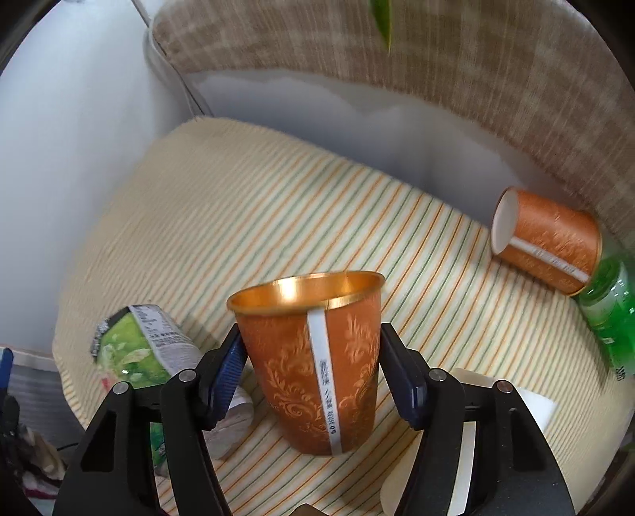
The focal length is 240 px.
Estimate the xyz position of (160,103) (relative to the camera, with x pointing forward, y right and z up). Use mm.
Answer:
(283, -255, 268)

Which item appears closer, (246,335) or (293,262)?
(246,335)

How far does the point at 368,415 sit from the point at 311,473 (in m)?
0.09

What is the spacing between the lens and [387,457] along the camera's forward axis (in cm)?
12.1

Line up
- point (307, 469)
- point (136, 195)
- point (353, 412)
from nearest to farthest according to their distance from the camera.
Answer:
1. point (353, 412)
2. point (307, 469)
3. point (136, 195)

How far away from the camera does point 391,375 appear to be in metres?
0.09

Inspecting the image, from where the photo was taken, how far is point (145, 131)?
0.29 meters

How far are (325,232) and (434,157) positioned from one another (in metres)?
0.12

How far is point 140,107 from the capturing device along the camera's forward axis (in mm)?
258

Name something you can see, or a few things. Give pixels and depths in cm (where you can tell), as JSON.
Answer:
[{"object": "orange paper cup", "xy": [318, 357], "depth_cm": 8.0}, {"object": "green bottle", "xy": [607, 310]}]

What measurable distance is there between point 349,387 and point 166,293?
181 millimetres

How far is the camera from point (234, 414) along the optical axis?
0.11 metres

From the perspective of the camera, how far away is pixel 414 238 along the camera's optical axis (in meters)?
0.17

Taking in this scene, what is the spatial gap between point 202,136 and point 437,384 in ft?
1.10

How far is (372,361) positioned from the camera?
3.67 inches

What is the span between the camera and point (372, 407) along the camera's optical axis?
3.88 inches

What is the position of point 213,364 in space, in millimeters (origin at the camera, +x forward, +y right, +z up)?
(82, -38, -39)
